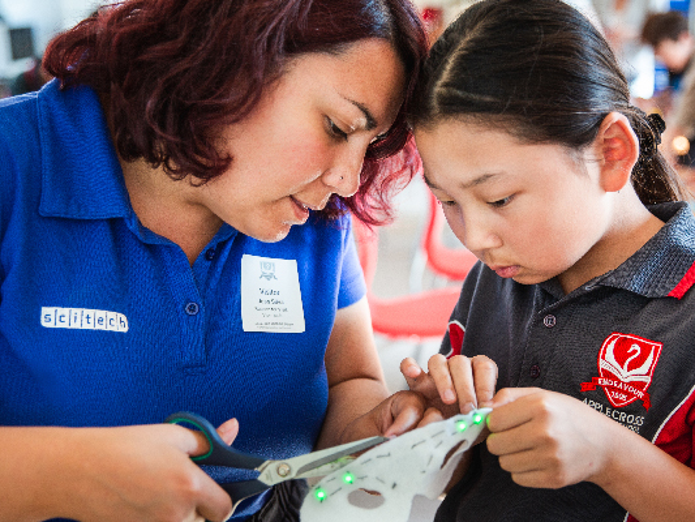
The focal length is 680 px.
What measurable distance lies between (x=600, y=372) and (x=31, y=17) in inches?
241

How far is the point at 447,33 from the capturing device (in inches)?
39.7

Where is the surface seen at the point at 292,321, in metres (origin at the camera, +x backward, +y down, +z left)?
(-1.13, 0.10, 0.09)

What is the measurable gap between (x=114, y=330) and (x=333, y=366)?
0.45m

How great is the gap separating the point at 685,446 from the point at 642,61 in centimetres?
642

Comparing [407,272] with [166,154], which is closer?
[166,154]

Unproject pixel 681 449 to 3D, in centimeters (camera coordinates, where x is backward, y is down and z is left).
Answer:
(-91, 25, -45)

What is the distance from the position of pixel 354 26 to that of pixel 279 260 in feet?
1.37

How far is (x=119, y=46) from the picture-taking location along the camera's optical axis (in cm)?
97

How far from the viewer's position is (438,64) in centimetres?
98

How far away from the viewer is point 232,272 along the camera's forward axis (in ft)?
3.59

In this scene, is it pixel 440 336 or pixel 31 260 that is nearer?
pixel 31 260

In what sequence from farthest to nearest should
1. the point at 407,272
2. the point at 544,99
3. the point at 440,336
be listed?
the point at 407,272 → the point at 440,336 → the point at 544,99

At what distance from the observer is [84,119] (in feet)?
3.33

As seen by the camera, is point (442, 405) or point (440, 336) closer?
point (442, 405)

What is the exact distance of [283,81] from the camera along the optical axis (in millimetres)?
935

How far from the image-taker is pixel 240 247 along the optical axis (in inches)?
44.2

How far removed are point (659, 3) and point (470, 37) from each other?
7.68 m

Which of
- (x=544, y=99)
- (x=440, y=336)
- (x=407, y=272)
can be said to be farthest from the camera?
(x=407, y=272)

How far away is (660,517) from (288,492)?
1.94 feet

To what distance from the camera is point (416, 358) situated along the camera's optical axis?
3162 millimetres

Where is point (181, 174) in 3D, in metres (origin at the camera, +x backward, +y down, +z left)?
(-0.99, -0.13, 0.24)

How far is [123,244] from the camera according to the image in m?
1.00
